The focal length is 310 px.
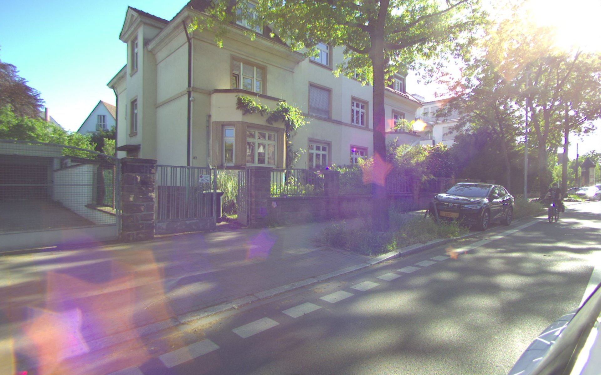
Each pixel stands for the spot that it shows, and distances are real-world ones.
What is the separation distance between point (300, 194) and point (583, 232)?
30.9 ft

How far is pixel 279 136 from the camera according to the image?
14.8m

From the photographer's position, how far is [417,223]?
29.1ft

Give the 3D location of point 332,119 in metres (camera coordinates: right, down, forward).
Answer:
(2.22, -3.81, 19.20)

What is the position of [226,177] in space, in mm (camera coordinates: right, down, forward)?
(-2906, -278, 12854)

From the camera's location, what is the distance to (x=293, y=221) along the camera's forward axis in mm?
10270

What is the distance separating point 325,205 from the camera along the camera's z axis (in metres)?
11.3

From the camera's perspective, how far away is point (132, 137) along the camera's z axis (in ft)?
55.8

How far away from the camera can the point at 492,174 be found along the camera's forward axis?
25.8 metres

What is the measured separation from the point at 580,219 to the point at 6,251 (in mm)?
19706

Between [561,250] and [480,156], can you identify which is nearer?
[561,250]

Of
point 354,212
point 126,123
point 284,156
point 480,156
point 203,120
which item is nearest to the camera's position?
point 354,212

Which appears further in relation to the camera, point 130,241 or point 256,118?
point 256,118

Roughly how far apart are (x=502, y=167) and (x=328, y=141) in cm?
1748

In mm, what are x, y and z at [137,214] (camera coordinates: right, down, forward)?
(-3573, 662, 6982)

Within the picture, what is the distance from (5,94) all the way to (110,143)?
21645 millimetres

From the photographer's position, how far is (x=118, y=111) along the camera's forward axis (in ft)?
71.8

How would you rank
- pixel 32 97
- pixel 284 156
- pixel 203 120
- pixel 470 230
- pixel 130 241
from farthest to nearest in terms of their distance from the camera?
pixel 32 97
pixel 284 156
pixel 203 120
pixel 470 230
pixel 130 241

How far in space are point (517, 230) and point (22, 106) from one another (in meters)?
48.2

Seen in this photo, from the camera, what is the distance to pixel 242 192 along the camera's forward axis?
996cm

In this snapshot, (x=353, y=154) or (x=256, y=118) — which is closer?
(x=256, y=118)

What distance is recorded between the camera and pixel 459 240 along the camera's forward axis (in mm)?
8635

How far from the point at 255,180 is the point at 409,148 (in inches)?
595
